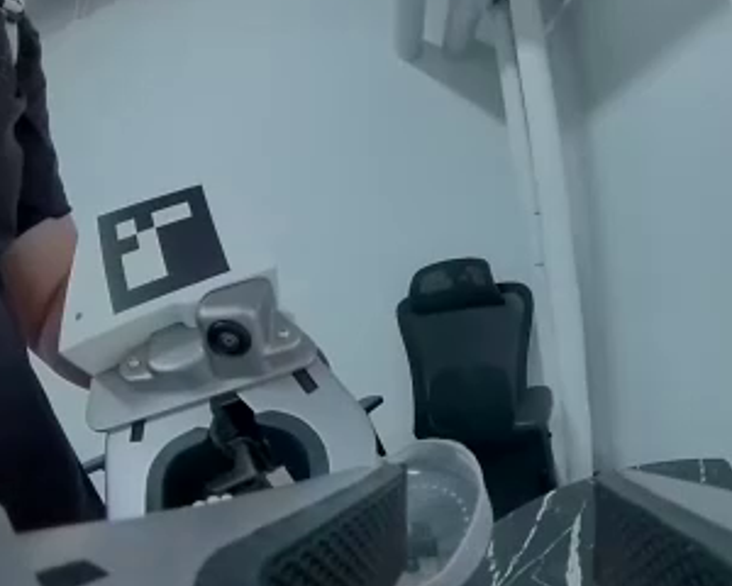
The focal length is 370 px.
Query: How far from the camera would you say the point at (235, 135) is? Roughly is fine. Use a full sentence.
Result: The depth of the point at (235, 135) is 141 cm.
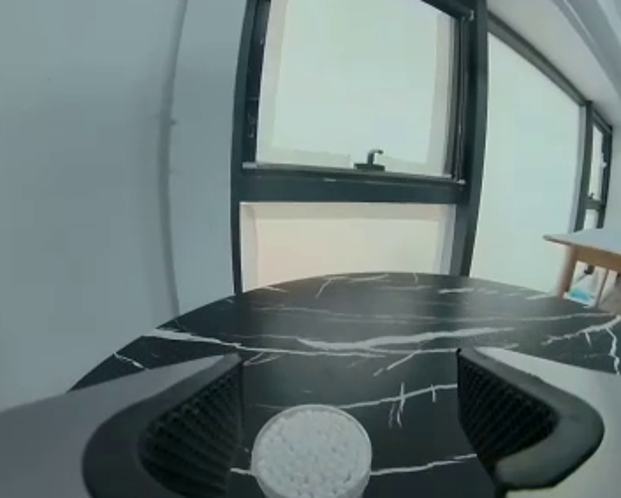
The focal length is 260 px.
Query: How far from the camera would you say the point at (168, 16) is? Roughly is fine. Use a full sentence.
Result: The depth of the point at (168, 16) is 30 cm.
